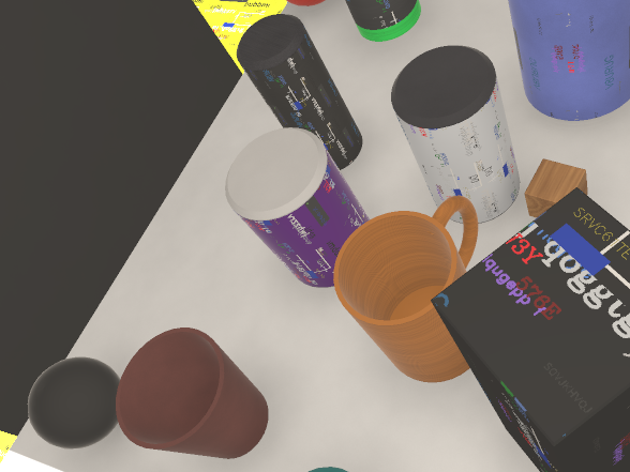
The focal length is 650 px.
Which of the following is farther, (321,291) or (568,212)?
(321,291)

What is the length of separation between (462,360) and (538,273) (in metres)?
0.19

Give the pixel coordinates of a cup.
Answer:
(184, 394)

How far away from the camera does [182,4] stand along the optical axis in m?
0.99

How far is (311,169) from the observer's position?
41.4 centimetres

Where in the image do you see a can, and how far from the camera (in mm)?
(298, 84), 465 mm

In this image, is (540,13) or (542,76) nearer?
(540,13)

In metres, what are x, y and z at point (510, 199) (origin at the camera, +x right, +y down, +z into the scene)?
(0.142, -0.026, 0.460)

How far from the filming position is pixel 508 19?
56.3cm

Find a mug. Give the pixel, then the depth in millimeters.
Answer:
[404,283], 449 millimeters

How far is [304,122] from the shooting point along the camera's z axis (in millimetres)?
496

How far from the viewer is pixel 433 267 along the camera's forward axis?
0.43 meters

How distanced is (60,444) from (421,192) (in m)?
0.33

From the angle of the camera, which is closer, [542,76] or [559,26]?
[559,26]

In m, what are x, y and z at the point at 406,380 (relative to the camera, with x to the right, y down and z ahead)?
(0.062, 0.098, 0.435)

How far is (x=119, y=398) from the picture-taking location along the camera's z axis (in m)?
0.41

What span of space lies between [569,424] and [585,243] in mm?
65

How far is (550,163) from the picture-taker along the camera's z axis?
0.44 m

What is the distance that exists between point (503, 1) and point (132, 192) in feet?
2.04

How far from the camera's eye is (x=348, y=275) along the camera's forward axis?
0.39 meters
